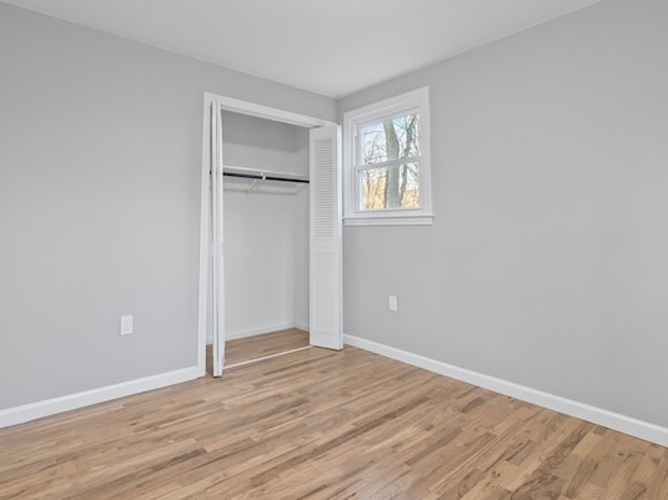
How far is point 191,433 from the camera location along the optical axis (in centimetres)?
212

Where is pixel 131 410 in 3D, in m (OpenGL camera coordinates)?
(-1.29, -1.02, -2.39)

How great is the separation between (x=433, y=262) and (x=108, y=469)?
8.13ft

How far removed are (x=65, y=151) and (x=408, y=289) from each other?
2683mm

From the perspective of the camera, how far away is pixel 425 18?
2417 millimetres

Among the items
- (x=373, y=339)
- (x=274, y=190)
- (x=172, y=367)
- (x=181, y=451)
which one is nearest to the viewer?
(x=181, y=451)

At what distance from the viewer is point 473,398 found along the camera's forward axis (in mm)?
2611

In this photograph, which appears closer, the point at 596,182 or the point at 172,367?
the point at 596,182

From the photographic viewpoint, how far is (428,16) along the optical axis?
94.6 inches

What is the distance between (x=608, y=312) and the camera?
7.35ft

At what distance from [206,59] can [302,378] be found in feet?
8.46

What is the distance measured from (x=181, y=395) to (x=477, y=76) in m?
3.09

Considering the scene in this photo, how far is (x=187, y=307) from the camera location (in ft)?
9.47

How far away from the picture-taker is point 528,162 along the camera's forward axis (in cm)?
256

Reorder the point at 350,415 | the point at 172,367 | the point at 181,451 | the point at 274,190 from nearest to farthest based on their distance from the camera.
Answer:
1. the point at 181,451
2. the point at 350,415
3. the point at 172,367
4. the point at 274,190

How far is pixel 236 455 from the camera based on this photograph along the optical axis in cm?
191

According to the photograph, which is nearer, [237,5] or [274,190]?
[237,5]

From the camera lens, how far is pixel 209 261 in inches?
117

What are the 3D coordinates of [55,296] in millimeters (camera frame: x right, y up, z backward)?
(-1737, -289, -2338)

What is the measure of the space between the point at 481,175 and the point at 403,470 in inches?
79.1

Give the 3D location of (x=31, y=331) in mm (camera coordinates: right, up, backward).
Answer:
(-1830, -492, -2263)

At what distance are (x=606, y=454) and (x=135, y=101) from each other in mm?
3516
